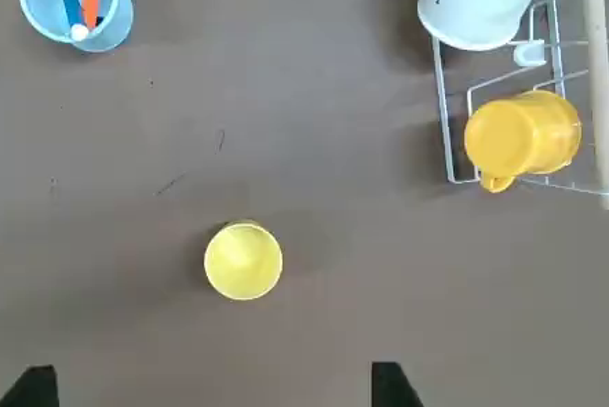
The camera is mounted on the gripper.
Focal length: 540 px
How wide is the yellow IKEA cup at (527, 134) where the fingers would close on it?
The real width of the yellow IKEA cup at (527, 134) is roughly 68 mm.
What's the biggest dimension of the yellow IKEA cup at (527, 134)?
The longest visible dimension of the yellow IKEA cup at (527, 134) is 96 mm.
